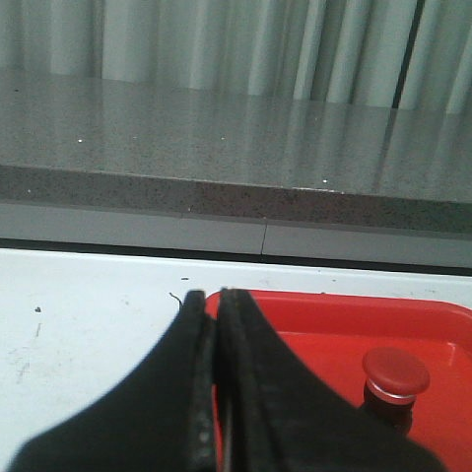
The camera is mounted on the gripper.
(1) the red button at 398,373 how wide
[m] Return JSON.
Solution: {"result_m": 0.037}
